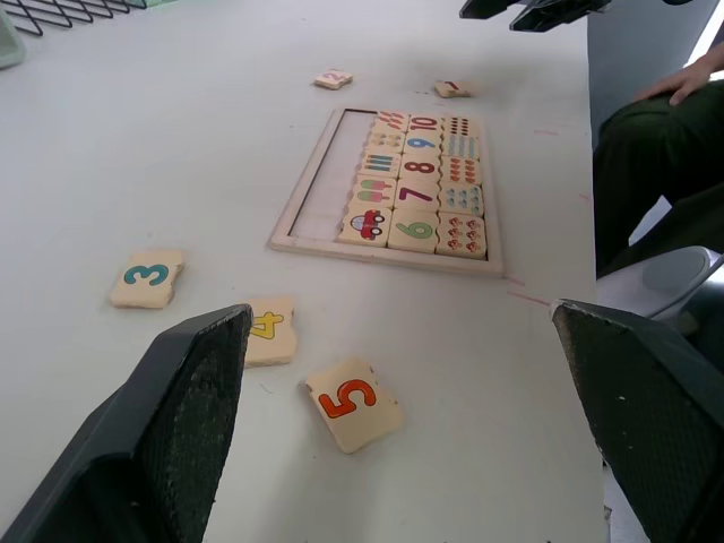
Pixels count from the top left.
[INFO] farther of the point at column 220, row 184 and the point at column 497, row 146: the point at column 497, row 146
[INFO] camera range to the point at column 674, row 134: 801 millimetres
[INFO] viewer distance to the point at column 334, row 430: 165 millimetres
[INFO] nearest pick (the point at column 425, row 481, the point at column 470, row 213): the point at column 425, row 481
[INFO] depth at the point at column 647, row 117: 826 millimetres
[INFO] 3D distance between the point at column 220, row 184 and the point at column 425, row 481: 224 millimetres
